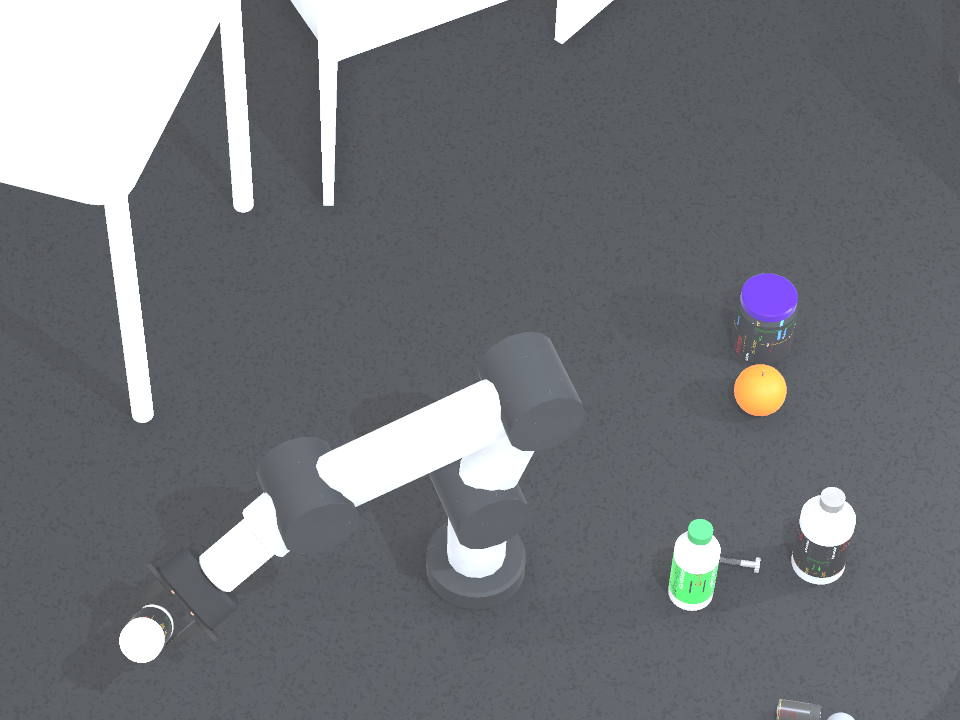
Measured from the camera, the jar near (x=765, y=319) is 3.39 meters away.
The picture puts the surface at (x=317, y=243) at a depth of 3.58 meters.
From where the picture was taken, the bottle near (x=146, y=633) is about 3.04 meters away.
